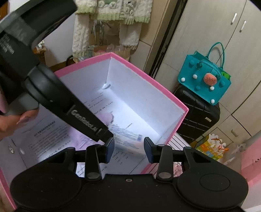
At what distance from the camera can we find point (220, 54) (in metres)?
0.546

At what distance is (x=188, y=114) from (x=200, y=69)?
0.299 m

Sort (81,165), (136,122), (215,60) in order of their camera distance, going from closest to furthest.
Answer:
(81,165), (136,122), (215,60)

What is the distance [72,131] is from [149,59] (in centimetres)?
104.5

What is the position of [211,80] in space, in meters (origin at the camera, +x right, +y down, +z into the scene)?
(0.443, -0.171, 0.520)

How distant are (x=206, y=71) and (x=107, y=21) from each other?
1.019m

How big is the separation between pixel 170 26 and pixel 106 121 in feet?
1.964

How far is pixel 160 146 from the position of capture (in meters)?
0.103

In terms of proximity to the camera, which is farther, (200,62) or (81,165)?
(200,62)

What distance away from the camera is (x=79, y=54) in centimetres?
75.8

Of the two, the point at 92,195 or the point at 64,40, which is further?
the point at 64,40

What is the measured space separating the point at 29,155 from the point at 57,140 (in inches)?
2.95

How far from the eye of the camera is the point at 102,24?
1032 mm

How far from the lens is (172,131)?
0.175 m

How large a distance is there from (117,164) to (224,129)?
105.3 centimetres

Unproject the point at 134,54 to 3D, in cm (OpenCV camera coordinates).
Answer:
(5.9, -58.0, 110.5)

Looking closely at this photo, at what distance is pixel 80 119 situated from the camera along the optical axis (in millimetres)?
89

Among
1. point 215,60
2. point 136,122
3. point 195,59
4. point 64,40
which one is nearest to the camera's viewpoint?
point 136,122

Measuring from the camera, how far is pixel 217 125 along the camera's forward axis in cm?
85.4

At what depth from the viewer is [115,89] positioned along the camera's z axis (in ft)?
1.018

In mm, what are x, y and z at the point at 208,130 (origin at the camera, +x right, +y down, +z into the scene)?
(738, 165, 935)

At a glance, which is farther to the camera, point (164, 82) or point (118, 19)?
point (164, 82)

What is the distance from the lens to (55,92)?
0.219 ft
